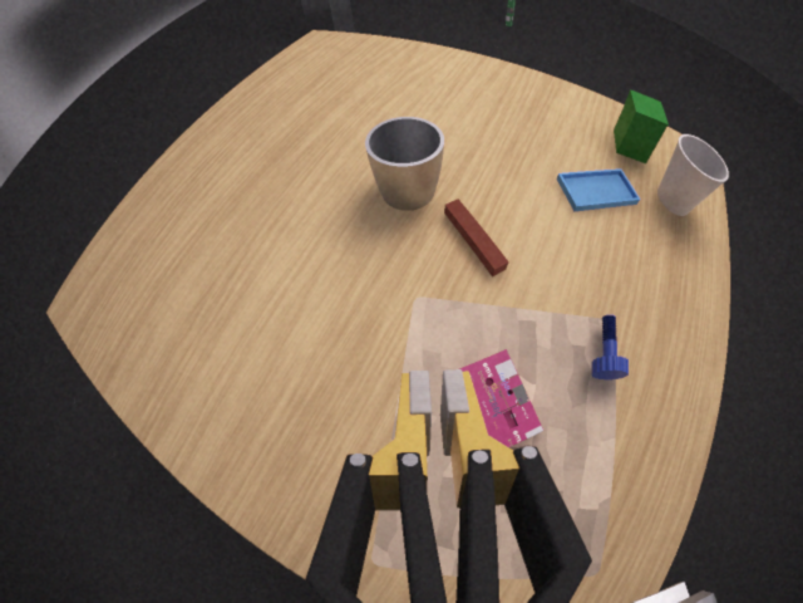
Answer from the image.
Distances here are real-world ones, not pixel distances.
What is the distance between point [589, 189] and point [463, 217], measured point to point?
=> 19.2cm
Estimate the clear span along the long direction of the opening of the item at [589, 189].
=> 10.3cm
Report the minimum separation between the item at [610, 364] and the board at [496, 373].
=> 6.8cm
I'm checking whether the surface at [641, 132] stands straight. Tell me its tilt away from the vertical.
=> 0 deg
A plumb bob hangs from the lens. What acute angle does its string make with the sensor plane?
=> 65 deg
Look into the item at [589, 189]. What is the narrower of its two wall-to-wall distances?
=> 5.1cm
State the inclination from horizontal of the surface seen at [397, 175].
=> 87 deg
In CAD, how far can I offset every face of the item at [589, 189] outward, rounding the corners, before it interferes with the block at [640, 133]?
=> 5.0cm
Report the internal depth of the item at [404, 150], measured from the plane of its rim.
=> 7.8cm
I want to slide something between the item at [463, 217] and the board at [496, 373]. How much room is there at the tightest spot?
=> 8.4cm
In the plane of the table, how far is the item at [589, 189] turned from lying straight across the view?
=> 10 deg
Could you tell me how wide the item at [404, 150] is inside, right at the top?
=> 7.7cm
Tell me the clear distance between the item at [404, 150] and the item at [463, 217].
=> 2.1cm
